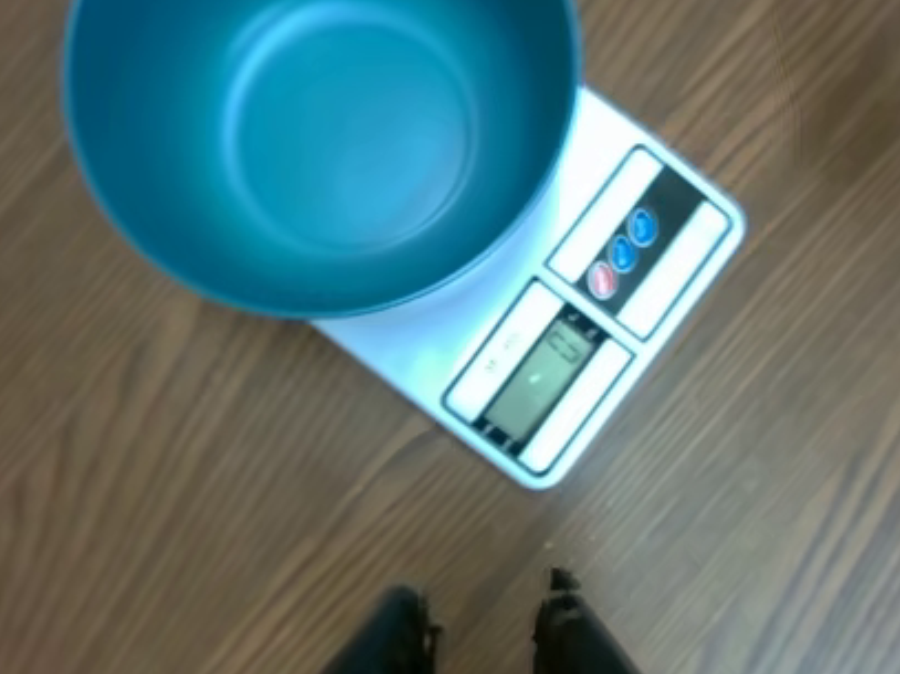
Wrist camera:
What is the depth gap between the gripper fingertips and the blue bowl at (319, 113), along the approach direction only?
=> around 239 mm
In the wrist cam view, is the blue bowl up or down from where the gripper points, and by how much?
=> 38 mm up
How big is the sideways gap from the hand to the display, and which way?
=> 27 mm to the right
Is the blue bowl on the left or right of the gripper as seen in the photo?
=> left
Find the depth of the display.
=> around 305 mm
